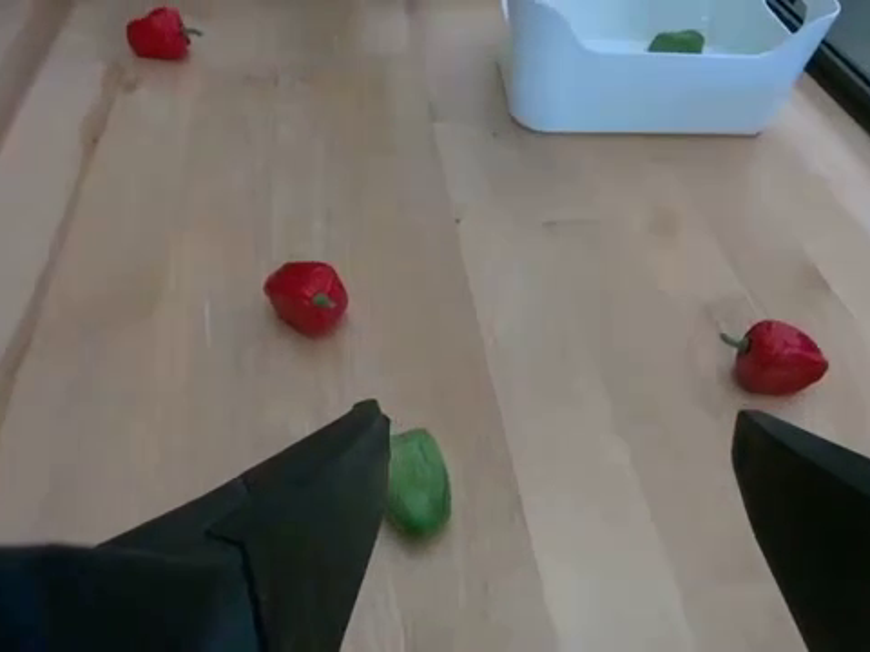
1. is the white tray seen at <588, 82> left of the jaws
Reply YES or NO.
NO
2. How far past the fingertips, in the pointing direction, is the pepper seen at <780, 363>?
0.129 metres
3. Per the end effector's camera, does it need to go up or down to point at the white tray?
Up
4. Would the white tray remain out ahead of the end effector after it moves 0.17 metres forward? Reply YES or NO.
YES
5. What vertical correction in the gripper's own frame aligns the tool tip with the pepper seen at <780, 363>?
Down by 0.044 metres
